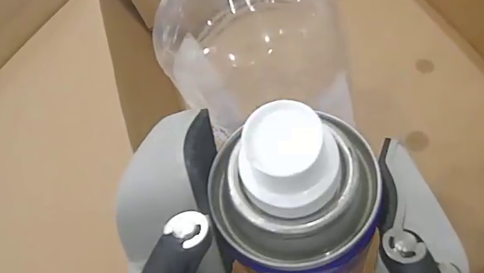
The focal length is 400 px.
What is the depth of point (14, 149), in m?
0.26
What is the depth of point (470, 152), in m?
0.23
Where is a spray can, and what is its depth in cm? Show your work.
Pixel: (295, 196)
Endpoints: (243, 265), (366, 142)
Size in the image = √((366 − 243)² + (265 − 142)²) = 174 px
Actual size ≈ 4.4 cm
Distance = focal length × actual size / size in the image = 400 × 4.4 / 174 = 10.1 cm
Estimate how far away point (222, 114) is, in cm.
13.2
